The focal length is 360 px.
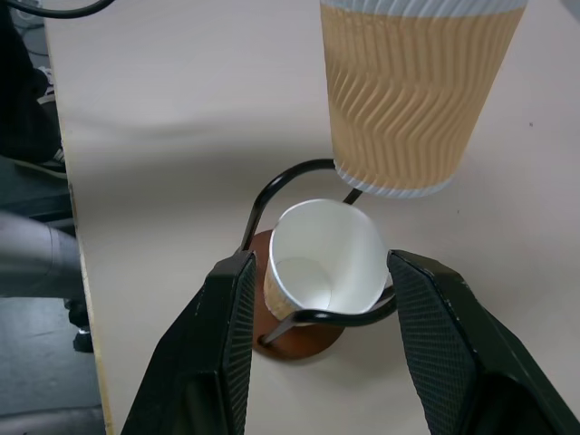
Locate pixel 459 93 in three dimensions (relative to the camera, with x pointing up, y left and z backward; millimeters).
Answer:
(45, -62, -127)

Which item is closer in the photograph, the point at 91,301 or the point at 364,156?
the point at 364,156

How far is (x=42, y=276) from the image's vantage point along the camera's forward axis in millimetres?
464

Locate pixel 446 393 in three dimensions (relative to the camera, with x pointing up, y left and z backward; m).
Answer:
(-0.034, -0.031, -0.068)

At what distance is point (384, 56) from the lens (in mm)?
122

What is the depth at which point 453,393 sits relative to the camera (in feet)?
0.216

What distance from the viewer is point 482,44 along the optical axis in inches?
4.54

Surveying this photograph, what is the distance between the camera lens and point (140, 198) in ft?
1.015

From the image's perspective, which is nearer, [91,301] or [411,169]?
[411,169]

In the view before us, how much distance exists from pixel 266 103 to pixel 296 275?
0.596ft

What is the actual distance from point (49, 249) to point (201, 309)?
1.626ft

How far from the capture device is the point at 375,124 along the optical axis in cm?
14.3

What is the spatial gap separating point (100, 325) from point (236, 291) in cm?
23.5

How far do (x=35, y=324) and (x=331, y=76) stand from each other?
1.076m

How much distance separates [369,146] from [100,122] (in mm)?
283

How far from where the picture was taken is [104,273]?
27.8cm

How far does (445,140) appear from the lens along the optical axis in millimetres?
145

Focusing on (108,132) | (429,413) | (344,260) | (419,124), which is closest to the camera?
(429,413)

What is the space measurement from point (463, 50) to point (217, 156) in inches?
9.89

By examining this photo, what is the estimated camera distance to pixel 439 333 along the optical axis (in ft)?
0.233

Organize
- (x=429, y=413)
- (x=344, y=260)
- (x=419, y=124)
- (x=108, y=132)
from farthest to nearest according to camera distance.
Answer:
(x=108, y=132) > (x=344, y=260) > (x=419, y=124) > (x=429, y=413)

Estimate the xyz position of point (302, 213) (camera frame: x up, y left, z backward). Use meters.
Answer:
(0.003, -0.011, -0.230)
